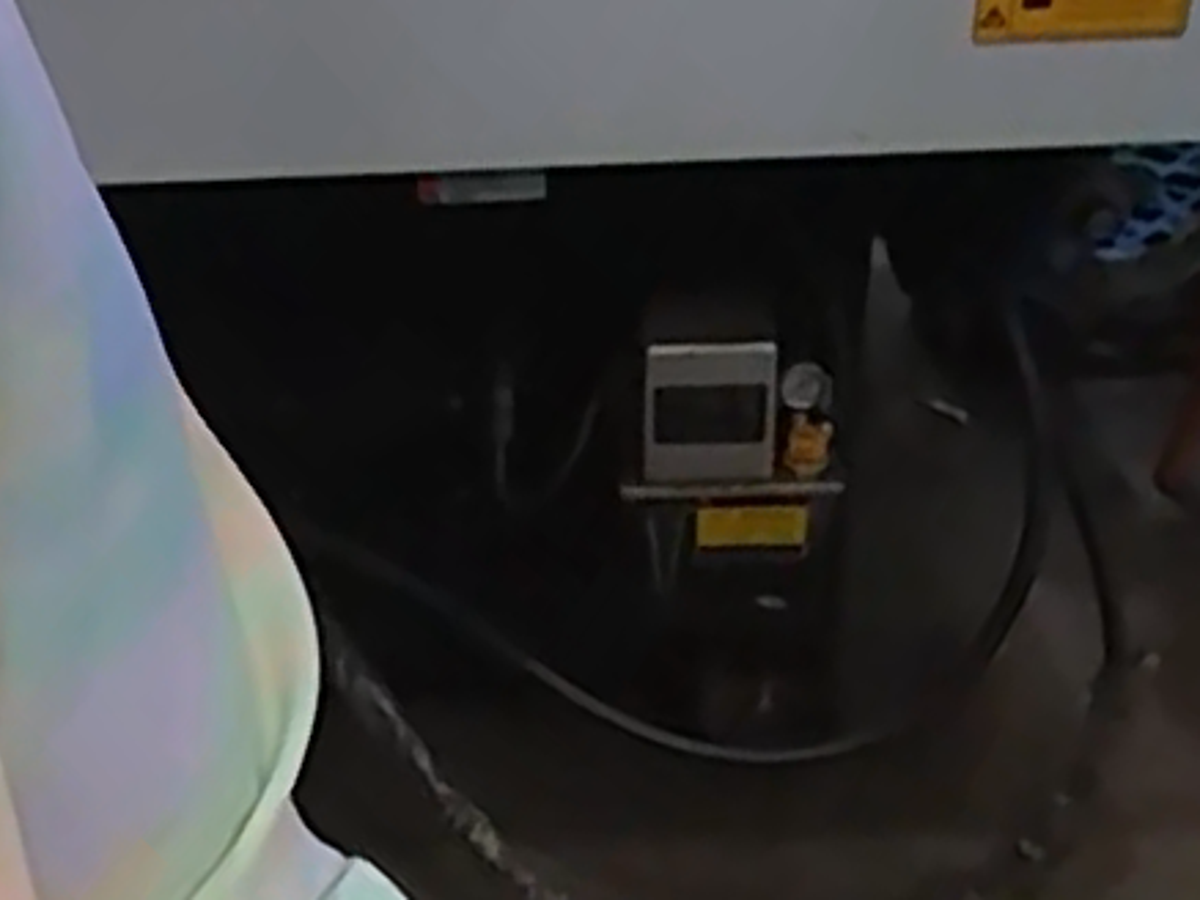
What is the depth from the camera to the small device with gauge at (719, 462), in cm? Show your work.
Edge pixels: (620, 485), (844, 485)
Physical span across the line of sight ≈ 20.8 cm
Span in the image = 844 - 620 = 224 px
Focal length ≈ 1620 px
Depth = focal length * physical span / span in the image = 1620 * 20.8 / 224 = 150.4 cm
